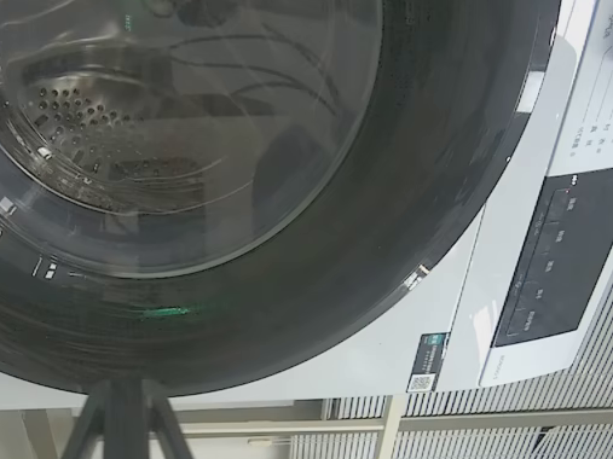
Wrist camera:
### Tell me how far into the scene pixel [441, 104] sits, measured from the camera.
16.7 inches

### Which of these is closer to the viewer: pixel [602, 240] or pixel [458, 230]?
pixel [458, 230]

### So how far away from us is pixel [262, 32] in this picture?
17.2 inches

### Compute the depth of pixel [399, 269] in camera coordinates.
18.0 inches

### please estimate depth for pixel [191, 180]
18.2 inches

